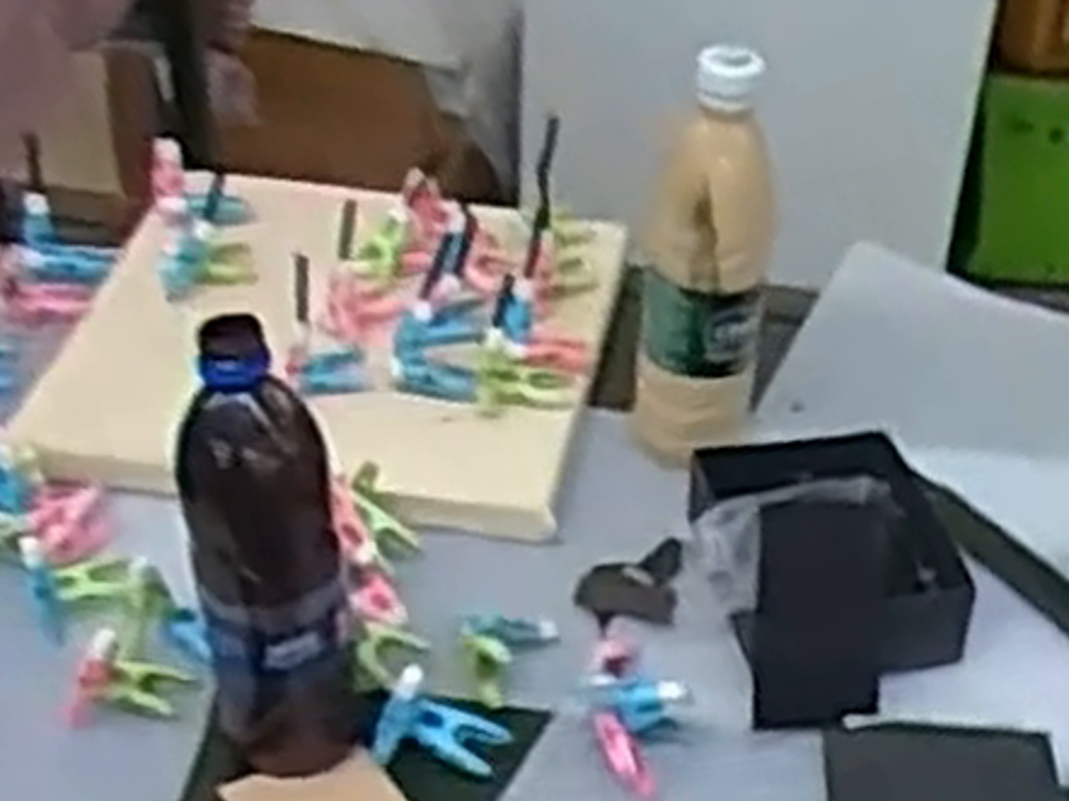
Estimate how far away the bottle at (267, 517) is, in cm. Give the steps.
Edges: (227, 313), (303, 776)
Physical span ≈ 20.1 cm
Span in the image = √((303 - 227)² + (776 - 313)²) = 469 px
Focal length ≈ 1850 px
Depth = focal length × physical span / span in the image = 1850 × 20.1 / 469 = 79.3 cm
